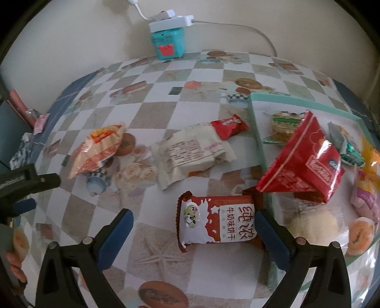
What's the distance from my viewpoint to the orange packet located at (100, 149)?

16.2 centimetres.

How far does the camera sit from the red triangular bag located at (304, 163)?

8.2 centimetres.

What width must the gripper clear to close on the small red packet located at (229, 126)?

2.2 centimetres.

